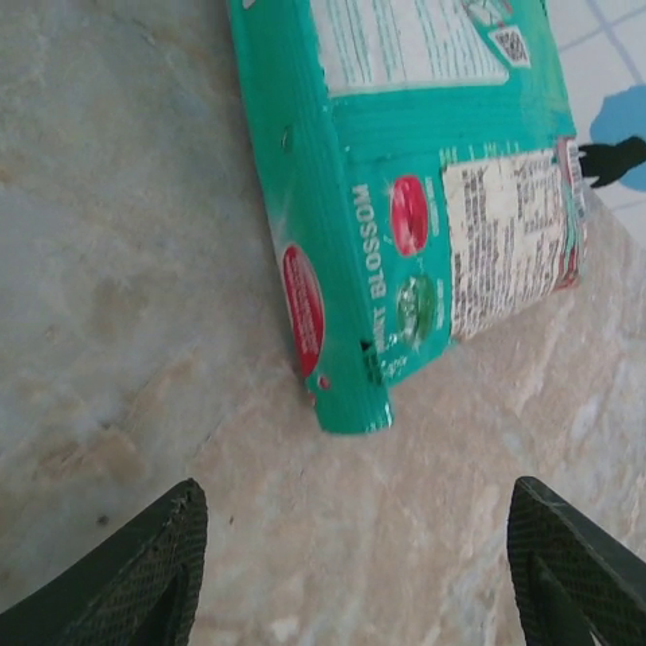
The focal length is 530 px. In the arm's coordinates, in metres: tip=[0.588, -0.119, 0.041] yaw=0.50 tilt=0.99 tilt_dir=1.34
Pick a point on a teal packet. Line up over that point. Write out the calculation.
Teal packet: at (411, 124)
Spot straight below the gripper: (255, 493)
Gap right in the image ≈ 0.017 m
Gap up in the image ≈ 0.083 m
Image right, in the arm's axes = (cos(yaw), sin(yaw)) = (cos(0.50), sin(0.50)) = (0.878, 0.479)
Image up, in the arm's axes = (-sin(yaw), cos(yaw)) = (-0.479, 0.878)
Move = gap right × image right + gap up × image up = 0.017 × (0.878, 0.479) + 0.083 × (-0.479, 0.878) = (-0.025, 0.081) m
Goal = tip + move = (0.588, -0.119) + (-0.025, 0.081) = (0.563, -0.038) m
Distance to move = √((-0.025)² + 0.081²) = 0.085 m
Lined up before moving (within 0.02 m)? 0.085 ≥ 0.02, so no
